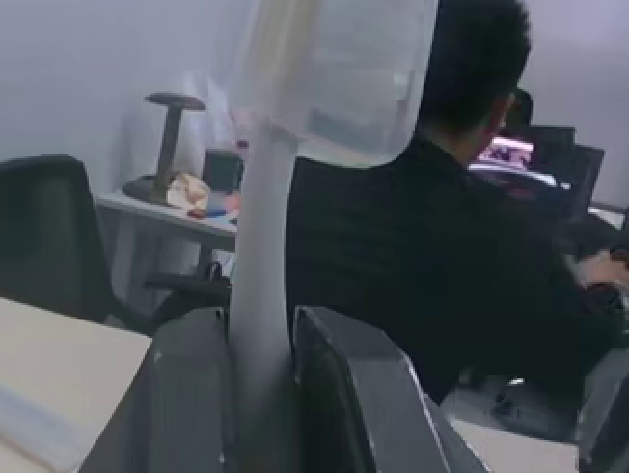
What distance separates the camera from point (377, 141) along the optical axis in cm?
11.1

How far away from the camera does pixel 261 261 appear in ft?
0.311

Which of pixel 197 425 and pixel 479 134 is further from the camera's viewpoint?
pixel 479 134

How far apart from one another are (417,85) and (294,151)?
0.026 m

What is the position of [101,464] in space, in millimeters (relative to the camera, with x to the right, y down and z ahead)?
(-20, 21, 67)

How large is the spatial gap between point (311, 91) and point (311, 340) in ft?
0.115

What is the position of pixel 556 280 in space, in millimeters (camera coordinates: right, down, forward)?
(290, 56, 969)

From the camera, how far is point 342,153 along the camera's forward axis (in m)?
0.108

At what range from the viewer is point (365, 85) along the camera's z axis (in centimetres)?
11.0

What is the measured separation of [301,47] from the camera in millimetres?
105

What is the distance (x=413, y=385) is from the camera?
0.076m

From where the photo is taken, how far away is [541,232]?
38.67 inches

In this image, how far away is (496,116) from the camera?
1.008 metres

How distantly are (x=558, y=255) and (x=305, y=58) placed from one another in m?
0.927

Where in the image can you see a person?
[460, 267]
